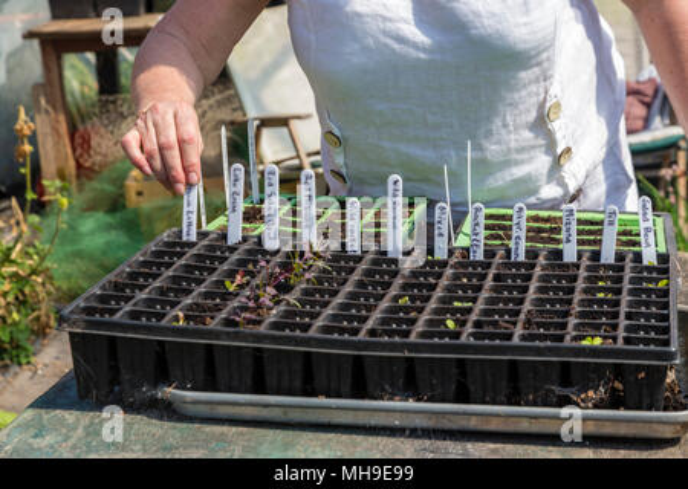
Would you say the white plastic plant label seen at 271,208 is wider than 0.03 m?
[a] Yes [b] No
b
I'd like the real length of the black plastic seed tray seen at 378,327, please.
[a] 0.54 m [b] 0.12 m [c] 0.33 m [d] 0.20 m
a
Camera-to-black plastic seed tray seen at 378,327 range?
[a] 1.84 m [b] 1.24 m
b
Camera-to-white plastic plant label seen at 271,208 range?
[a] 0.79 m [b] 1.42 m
b
